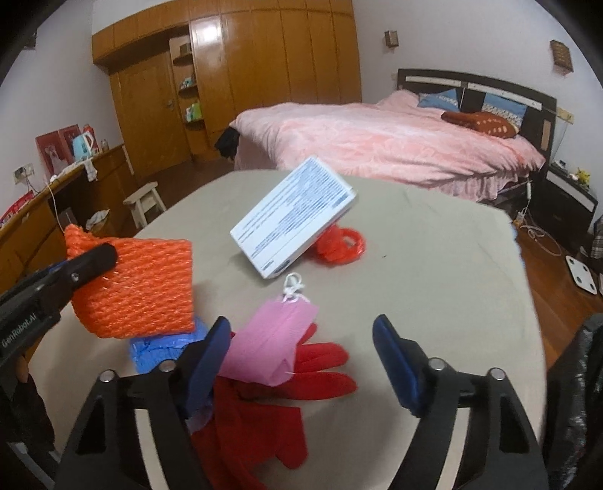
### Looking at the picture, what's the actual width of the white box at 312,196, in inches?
2.3 in.

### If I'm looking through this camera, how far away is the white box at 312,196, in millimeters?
184 mm.

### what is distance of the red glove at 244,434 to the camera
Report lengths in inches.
3.9 in.

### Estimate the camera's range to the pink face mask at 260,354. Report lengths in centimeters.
12.0 cm.

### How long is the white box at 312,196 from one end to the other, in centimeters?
10.2 cm.

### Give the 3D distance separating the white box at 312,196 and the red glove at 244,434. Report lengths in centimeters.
17.6 cm.

